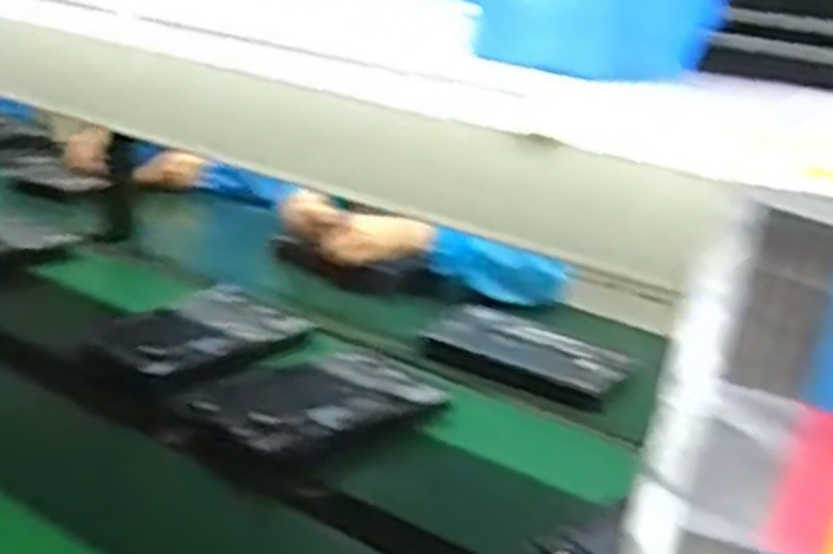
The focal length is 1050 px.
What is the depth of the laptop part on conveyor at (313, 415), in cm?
130.8
